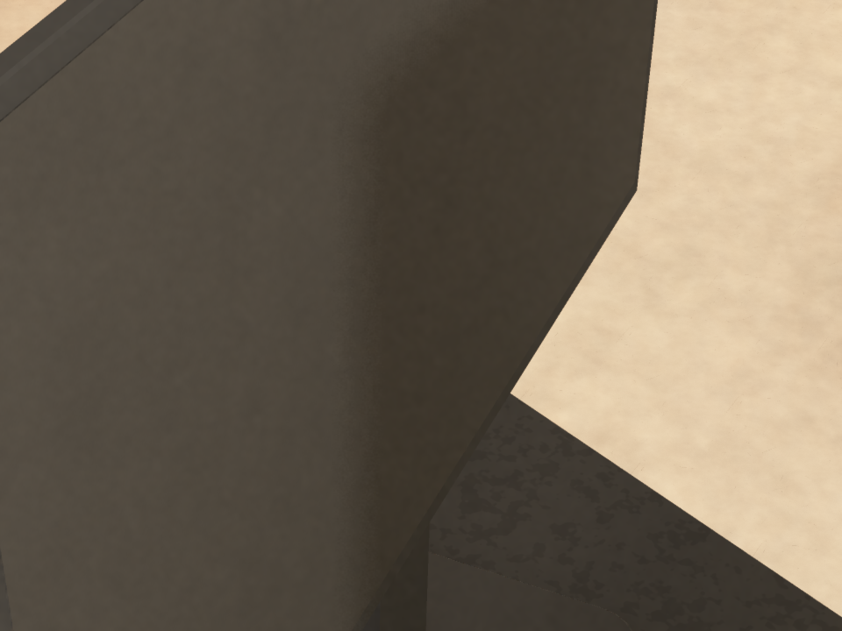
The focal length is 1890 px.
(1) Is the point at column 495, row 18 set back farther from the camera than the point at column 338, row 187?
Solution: Yes.
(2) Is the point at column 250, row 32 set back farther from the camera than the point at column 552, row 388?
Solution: No.
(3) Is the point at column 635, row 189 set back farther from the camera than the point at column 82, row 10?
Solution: Yes.
